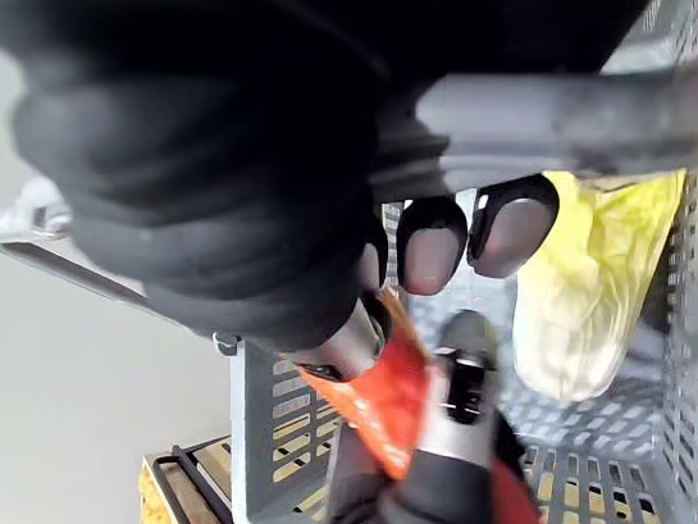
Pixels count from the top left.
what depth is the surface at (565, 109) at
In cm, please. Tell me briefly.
The depth is 6.1 cm.
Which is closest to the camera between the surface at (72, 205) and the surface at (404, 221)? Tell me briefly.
the surface at (72, 205)
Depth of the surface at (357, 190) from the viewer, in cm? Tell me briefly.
The camera is 6.4 cm from the surface at (357, 190).
